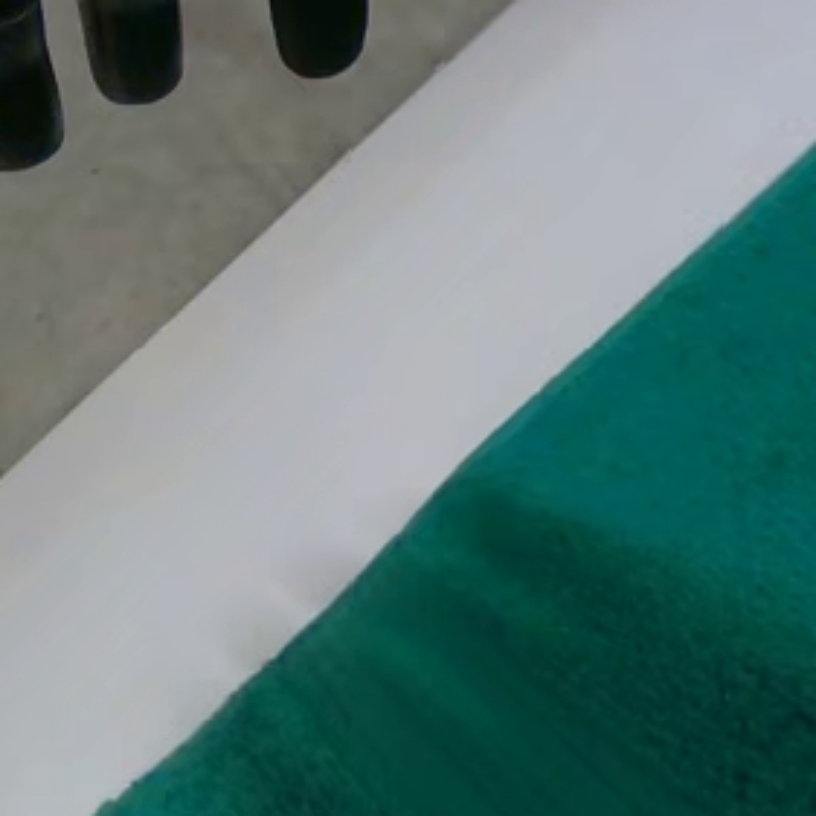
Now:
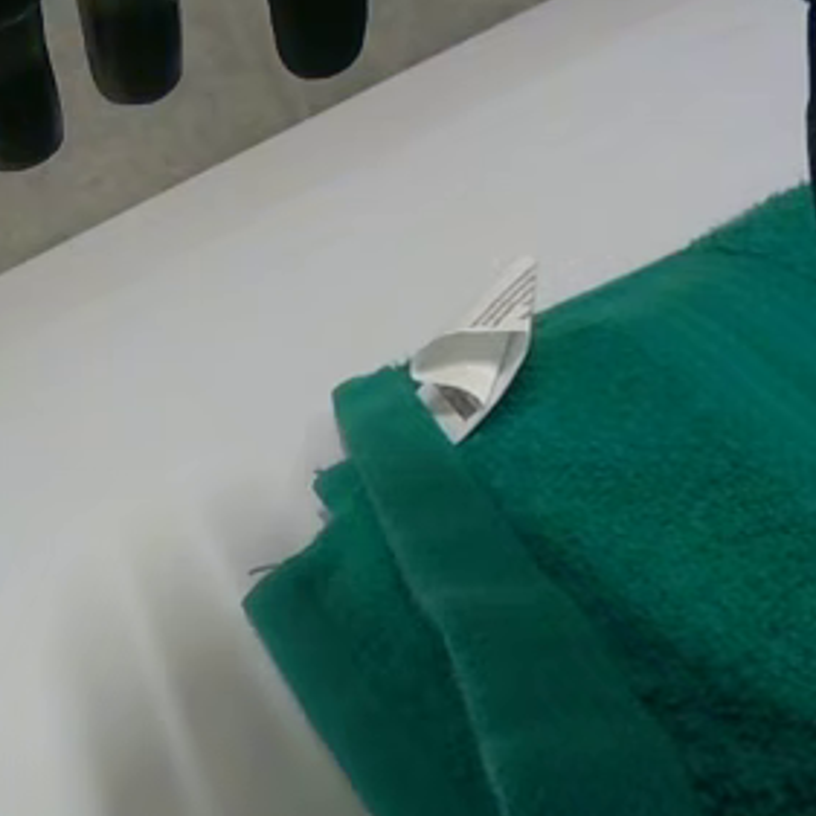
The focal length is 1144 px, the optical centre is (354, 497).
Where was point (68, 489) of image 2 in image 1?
[242, 622]
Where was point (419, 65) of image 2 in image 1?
[388, 124]
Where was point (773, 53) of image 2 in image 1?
out of view
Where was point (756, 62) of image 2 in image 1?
[764, 2]
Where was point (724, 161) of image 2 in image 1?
[795, 92]
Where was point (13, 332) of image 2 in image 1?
[82, 495]
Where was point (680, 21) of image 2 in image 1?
out of view
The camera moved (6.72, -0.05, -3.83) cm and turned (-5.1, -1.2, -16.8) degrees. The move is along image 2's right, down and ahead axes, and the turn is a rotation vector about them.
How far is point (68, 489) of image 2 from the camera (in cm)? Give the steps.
Same point in image 1: (242, 622)
Lens distortion: small
Without the rotation = (242, 622) rotated by (5.1, 1.2, 16.8) degrees = (250, 487)
Disparity in x = 250 - 68 = 182 px
Pixels from centre = 250 - 354 = -104 px
Depth = (focal length · move right - pixels from centre · move ahead) / disparity = (1144 · 6.72 - (-104) · (-3.83)) / 182 = (7687.68 - 398.32) / 182 = 7289.36 / 182 = 40.1 cm
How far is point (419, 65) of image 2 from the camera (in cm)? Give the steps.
Same point in image 1: (388, 124)
Lens distortion: small
Without the rotation = (388, 124) rotated by (5.1, 1.2, 16.8) degrees = (539, 39)
Disparity in x = 539 - 419 = 120 px
Pixels from centre = 539 - 354 = 185 px
Depth = (focal length · move right - pixels from centre · move ahead) / disparity = (1144 · 6.72 - 185 · (-3.83)) / 120 = (7687.68 - (-708.55)) / 120 = 8396.23 / 120 = 70.0 cm
